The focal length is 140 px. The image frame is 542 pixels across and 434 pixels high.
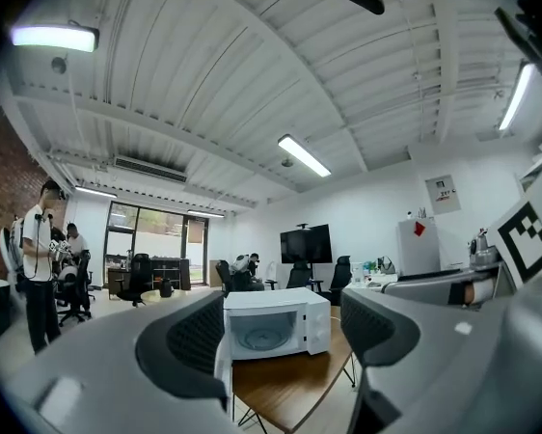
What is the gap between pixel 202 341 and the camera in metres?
0.06

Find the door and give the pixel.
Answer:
(225, 370)

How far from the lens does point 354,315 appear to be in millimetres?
62

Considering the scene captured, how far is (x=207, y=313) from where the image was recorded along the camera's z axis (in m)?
0.07

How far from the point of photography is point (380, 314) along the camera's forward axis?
0.04 m

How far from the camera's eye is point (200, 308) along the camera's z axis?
0.202 ft

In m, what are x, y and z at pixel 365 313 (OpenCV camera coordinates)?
(0.045, 0.047, 0.053)

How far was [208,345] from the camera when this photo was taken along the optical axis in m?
0.06

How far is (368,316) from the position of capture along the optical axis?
0.05m

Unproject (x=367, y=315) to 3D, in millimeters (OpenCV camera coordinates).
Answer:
(45, 47, 52)

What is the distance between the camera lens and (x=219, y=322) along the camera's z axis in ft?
0.24

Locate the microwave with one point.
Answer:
(274, 332)

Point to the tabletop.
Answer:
(288,392)
